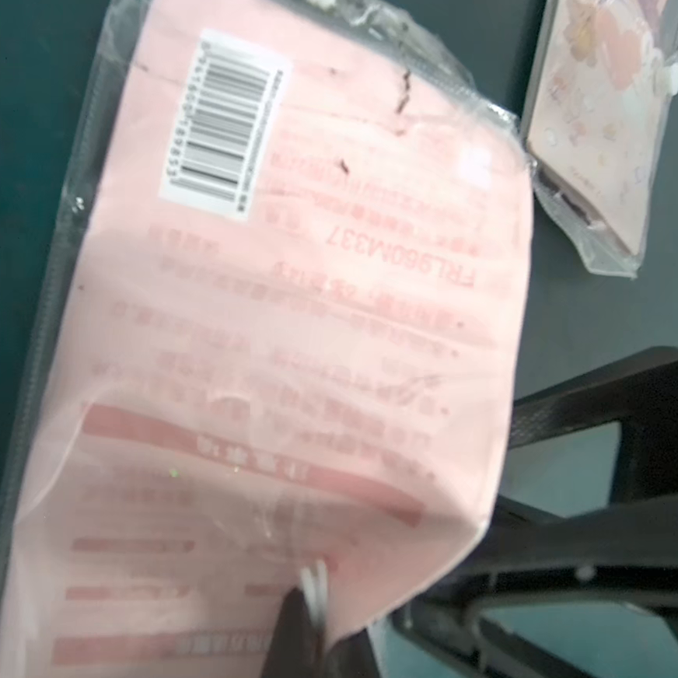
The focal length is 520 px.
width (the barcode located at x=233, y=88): 1.4cm.
